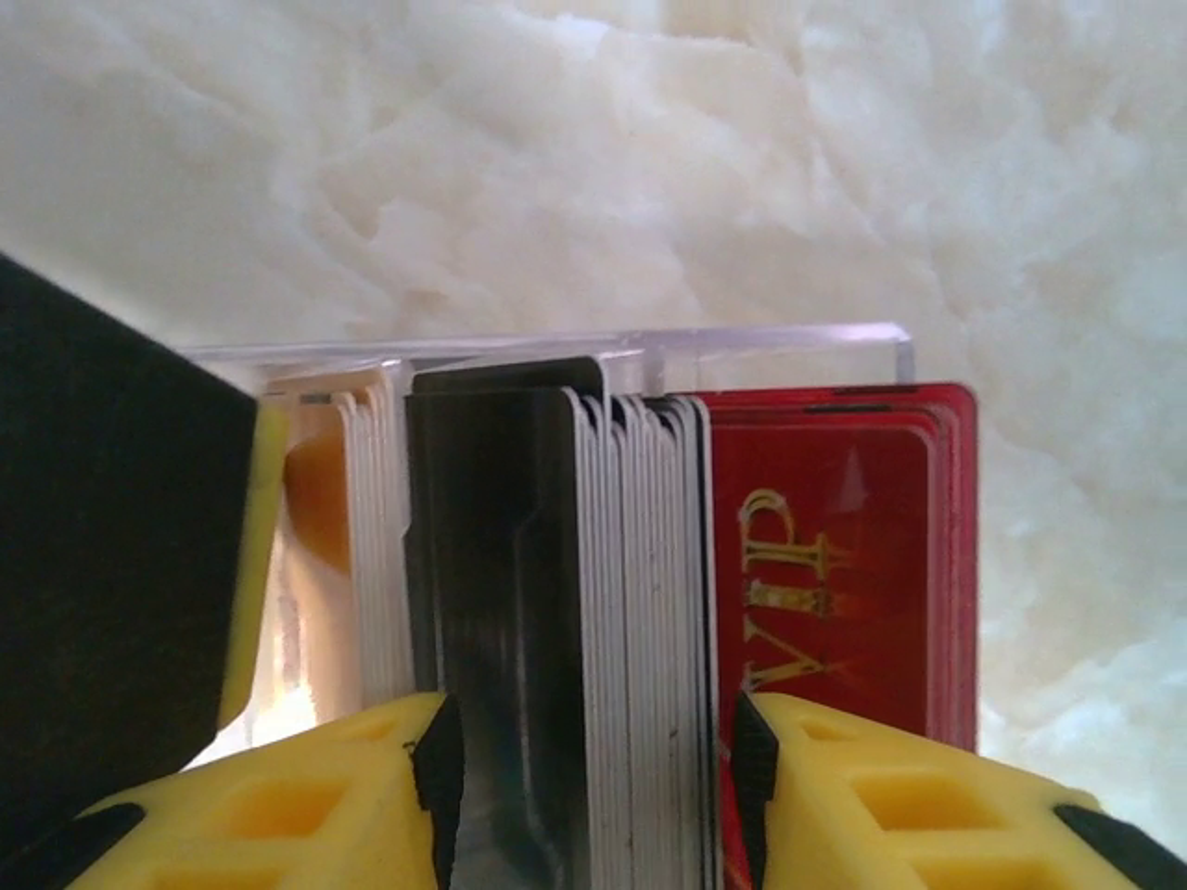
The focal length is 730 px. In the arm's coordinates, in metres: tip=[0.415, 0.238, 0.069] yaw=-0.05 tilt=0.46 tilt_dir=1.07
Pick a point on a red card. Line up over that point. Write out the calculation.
Red card: pixel (835, 557)
Where the gripper would land: (598, 728)
Error right in the picture ~ 0.030 m
Error up in the picture ~ 0.022 m
Picture right, in the arm's axes = (cos(yaw), sin(yaw)) = (cos(-0.05), sin(-0.05)) = (0.999, -0.050)
Picture up, in the arm's axes = (-sin(yaw), cos(yaw)) = (0.050, 0.999)
Move = error right * picture right + error up * picture up = 0.030 * (0.999, -0.050) + 0.022 * (0.050, 0.999) = (0.031, 0.020) m
Goal = tip + move = (0.415, 0.238) + (0.031, 0.020) = (0.446, 0.258) m
Distance to move = sqrt(0.031**2 + 0.020**2) = 0.037 m
Lined up to begin with (within 0.02 m)? 0.037 >= 0.02, so no
